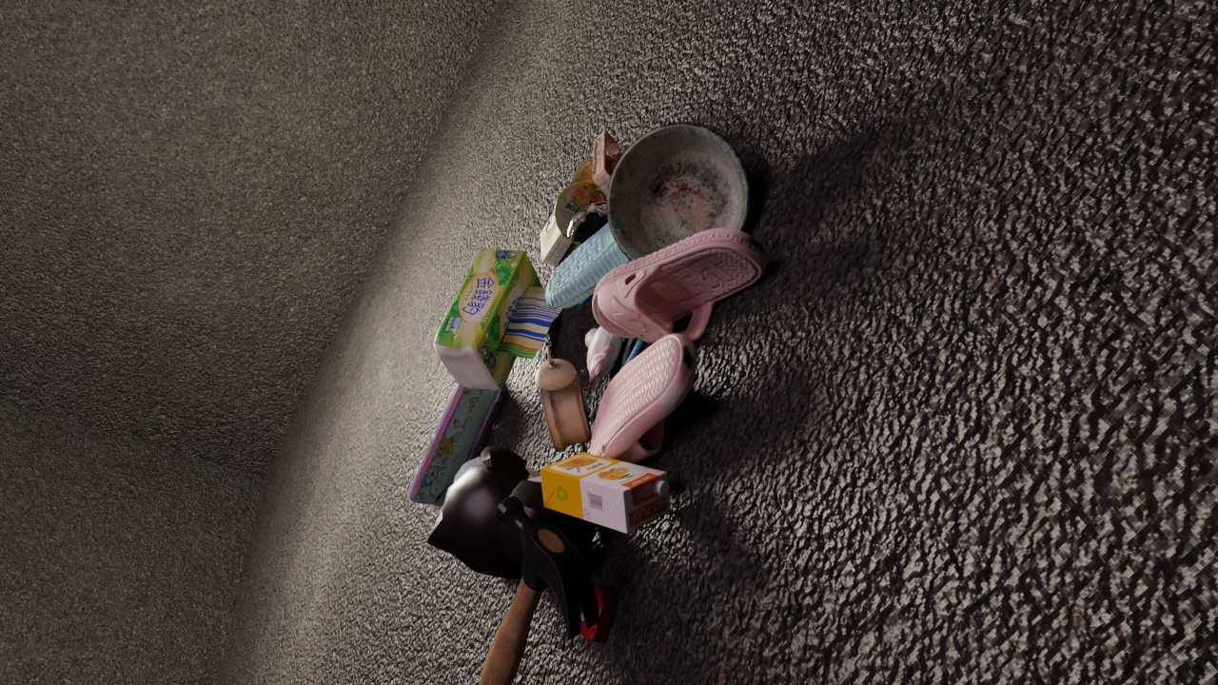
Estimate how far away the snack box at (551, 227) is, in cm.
133.4
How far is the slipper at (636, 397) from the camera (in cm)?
87.8
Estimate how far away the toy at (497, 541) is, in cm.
93.5
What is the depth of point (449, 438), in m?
1.319
